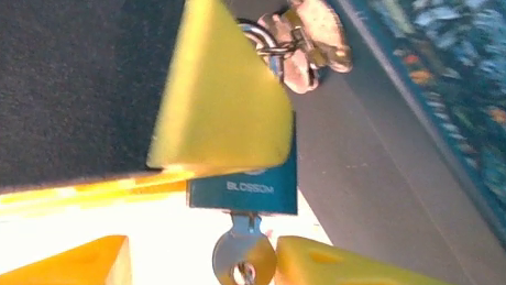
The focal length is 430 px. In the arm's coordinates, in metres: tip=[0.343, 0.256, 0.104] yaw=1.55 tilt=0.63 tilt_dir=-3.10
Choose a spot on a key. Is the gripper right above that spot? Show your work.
Key: at (244, 260)
Where the gripper would land: (202, 256)
Offset right in the image ≈ 0.009 m
Offset up in the image ≈ 0.000 m
Image right, in the arm's axes = (cos(yaw), sin(yaw)) = (cos(1.55), sin(1.55)) = (0.021, 1.000)
Image up, in the arm's axes = (-sin(yaw), cos(yaw)) = (-1.000, 0.021)
Move = offset right * image right + offset up * image up = 0.009 * (0.021, 1.000) + 0.000 * (-1.000, 0.021) = (0.000, 0.009) m
New position = tip + move = (0.343, 0.256) + (0.000, 0.009) = (0.343, 0.265) m
Distance to move = sqrt(0.000^2 + 0.009^2) = 0.009 m
Lined up (within 0.02 m)? 0.009 < 0.02, so yes
